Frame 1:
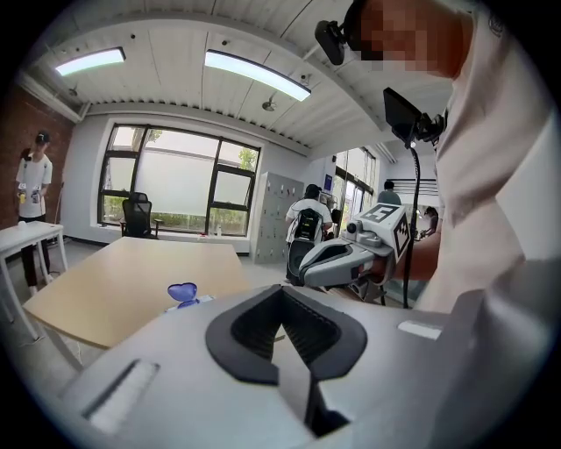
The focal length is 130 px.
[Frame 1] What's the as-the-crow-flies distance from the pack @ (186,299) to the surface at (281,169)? roughly 10.9 feet
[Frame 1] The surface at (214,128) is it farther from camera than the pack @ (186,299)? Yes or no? yes
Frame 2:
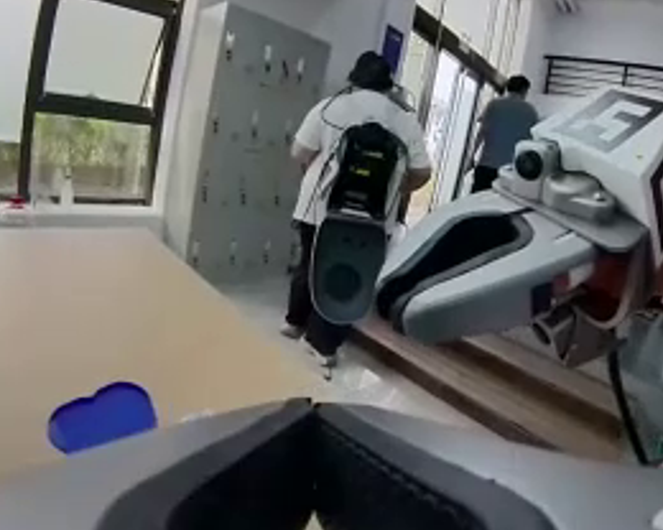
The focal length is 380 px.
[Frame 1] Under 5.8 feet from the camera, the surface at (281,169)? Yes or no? no
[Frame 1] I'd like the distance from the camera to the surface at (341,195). roughly 15.6 feet
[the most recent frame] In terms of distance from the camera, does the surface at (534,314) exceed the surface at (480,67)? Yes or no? no
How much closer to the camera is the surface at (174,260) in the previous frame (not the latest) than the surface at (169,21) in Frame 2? 5.8 feet
